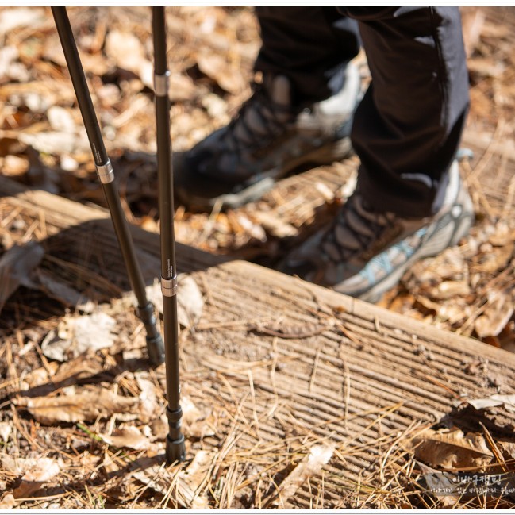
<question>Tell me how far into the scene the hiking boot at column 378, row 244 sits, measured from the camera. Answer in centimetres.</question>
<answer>Roughly 115 cm.</answer>
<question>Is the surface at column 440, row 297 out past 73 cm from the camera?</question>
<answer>Yes.</answer>
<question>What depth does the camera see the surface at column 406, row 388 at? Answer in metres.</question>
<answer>Roughly 1.01 m.</answer>
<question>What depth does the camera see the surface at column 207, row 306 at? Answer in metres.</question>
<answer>Roughly 1.09 m.</answer>
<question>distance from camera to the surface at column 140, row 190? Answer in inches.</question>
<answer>Roughly 53 in.</answer>
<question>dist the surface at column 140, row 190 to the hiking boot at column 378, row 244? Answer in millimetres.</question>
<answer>Roughly 434 mm.</answer>
